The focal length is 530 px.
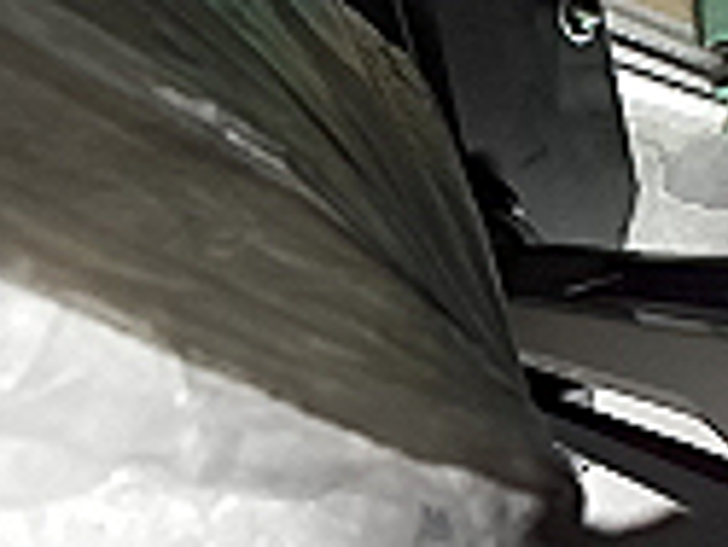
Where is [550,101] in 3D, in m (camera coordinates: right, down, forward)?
(0.191, -0.176, 0.537)

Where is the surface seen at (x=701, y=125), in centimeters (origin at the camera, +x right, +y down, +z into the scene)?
(88.6, -39.0, 136.1)

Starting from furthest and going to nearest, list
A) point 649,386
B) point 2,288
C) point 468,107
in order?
point 468,107
point 649,386
point 2,288

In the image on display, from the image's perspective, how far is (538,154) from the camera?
527 millimetres

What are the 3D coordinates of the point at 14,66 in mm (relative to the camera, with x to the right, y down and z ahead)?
(-66, -39, 101)

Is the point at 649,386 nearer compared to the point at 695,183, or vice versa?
the point at 649,386

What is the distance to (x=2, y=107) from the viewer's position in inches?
3.82

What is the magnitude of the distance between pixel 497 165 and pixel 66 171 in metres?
0.455

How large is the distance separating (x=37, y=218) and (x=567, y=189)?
1.740 ft

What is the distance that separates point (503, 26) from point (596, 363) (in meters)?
0.405

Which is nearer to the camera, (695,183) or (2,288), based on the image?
(2,288)

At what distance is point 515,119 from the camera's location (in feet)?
1.696

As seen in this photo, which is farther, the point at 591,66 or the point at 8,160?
the point at 591,66

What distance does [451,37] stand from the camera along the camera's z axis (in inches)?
19.29

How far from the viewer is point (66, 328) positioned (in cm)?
8.4

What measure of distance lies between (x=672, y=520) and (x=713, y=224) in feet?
4.736

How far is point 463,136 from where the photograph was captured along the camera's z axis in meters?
0.490

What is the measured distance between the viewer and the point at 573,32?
544mm

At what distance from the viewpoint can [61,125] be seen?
0.334 feet

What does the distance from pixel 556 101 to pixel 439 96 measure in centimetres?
13.5

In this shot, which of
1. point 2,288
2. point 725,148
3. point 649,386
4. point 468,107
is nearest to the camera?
point 2,288

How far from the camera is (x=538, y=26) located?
0.534 meters
